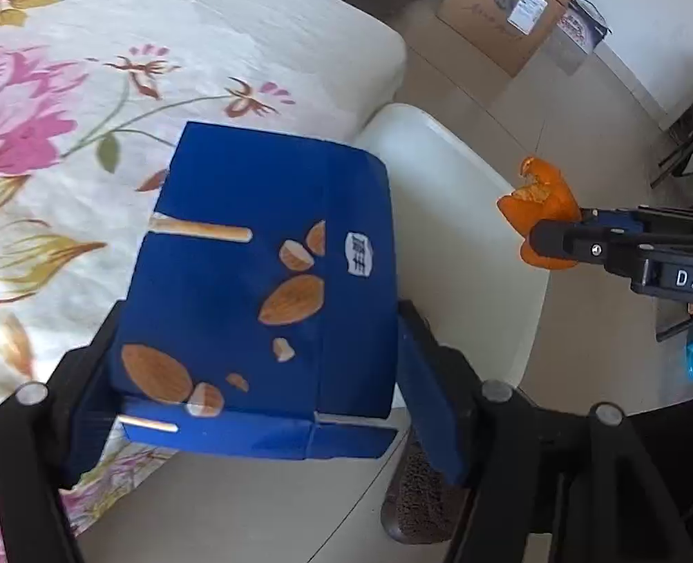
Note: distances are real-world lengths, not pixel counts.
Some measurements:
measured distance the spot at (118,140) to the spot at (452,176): 0.33 m
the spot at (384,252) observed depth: 0.12 m
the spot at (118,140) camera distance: 0.19 m
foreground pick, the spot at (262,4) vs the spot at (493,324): the spot at (262,4)
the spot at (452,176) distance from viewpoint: 0.42 m
